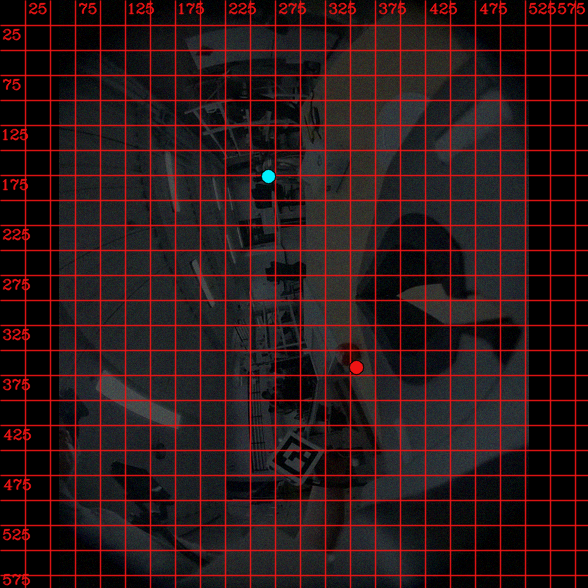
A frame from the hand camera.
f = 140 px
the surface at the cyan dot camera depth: 43.8 centimeters
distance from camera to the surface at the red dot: 45.5 centimeters
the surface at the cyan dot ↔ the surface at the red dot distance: 79.4 centimeters
